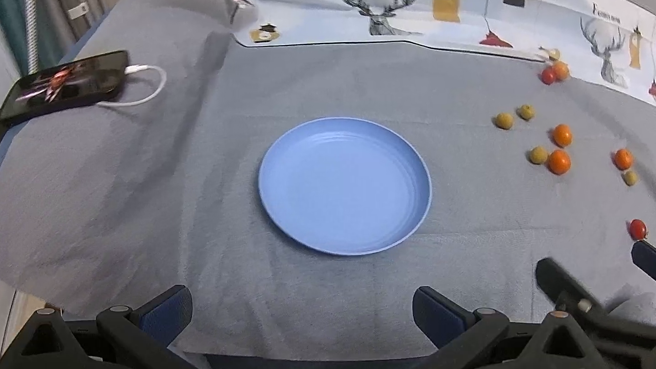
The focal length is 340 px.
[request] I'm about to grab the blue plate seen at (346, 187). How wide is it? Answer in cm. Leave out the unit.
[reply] 19.6
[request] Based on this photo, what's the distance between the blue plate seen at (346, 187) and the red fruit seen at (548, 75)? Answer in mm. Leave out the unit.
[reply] 502
